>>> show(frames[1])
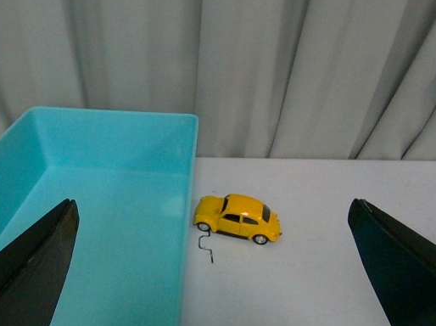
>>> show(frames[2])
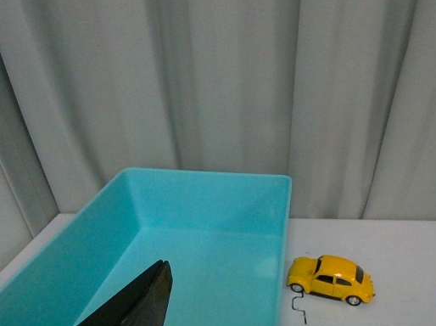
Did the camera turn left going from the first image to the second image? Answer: yes
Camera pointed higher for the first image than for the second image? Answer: no
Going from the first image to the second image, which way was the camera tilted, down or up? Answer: up
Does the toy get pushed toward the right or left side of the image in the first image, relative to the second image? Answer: left
